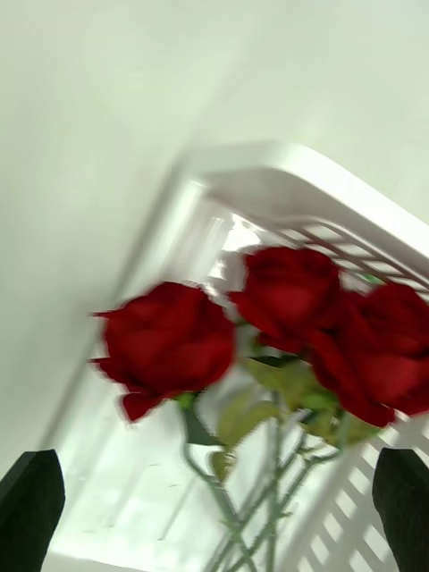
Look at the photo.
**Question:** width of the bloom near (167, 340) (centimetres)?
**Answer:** 7.4 cm

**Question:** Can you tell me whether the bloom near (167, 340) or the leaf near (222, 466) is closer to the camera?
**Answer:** the bloom

